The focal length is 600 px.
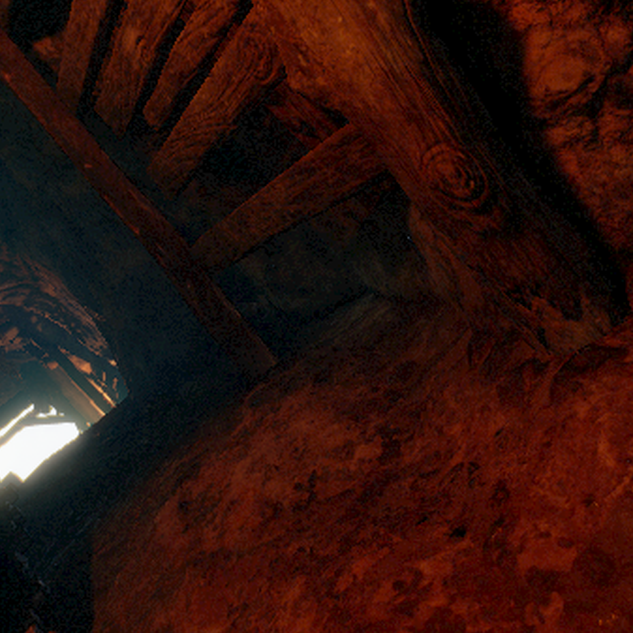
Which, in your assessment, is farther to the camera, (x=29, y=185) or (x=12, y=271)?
(x=12, y=271)

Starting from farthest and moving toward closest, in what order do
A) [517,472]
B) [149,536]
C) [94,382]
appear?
1. [94,382]
2. [149,536]
3. [517,472]

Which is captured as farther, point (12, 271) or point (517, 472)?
point (12, 271)

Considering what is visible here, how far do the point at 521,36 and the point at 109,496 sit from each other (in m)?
4.33

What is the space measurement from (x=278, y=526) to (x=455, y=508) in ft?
2.80

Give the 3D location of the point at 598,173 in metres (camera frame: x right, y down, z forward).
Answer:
(0.76, -0.40, 1.66)

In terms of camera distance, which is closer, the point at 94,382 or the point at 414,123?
the point at 414,123

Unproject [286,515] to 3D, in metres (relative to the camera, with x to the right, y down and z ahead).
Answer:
(-0.13, 0.74, 2.47)

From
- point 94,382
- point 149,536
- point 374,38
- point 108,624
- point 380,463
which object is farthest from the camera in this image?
point 94,382

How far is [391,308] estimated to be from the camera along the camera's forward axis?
3.52m

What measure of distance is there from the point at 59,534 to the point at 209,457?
7.66ft

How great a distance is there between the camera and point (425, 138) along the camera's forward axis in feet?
5.07

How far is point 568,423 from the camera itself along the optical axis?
5.31 ft

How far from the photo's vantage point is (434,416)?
7.70 feet

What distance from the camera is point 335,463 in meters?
2.61

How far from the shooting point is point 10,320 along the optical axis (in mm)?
11350

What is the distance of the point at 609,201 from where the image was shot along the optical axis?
1674 mm

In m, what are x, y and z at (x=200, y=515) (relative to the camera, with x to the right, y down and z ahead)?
(-0.54, 0.87, 2.86)

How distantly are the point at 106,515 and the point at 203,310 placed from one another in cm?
143

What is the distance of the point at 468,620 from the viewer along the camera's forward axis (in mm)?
1453

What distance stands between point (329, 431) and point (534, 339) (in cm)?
122

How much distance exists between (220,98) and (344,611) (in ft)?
6.34

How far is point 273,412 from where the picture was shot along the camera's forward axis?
126 inches
